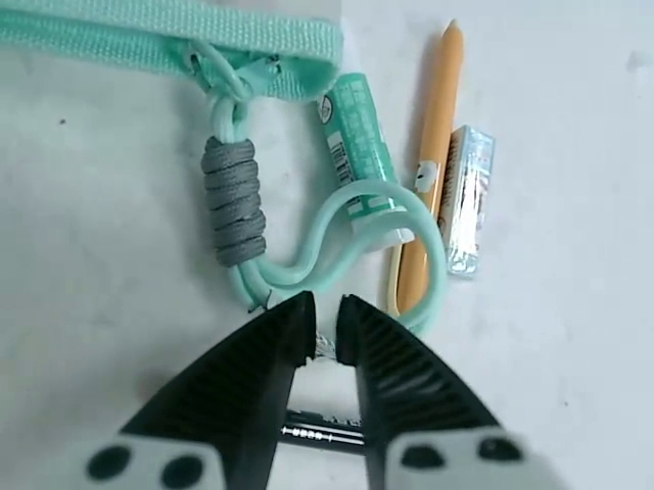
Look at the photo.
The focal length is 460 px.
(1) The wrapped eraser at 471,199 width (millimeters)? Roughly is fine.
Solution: 16
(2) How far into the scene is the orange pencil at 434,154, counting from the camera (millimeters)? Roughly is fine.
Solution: 175
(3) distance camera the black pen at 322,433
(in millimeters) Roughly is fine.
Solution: 137
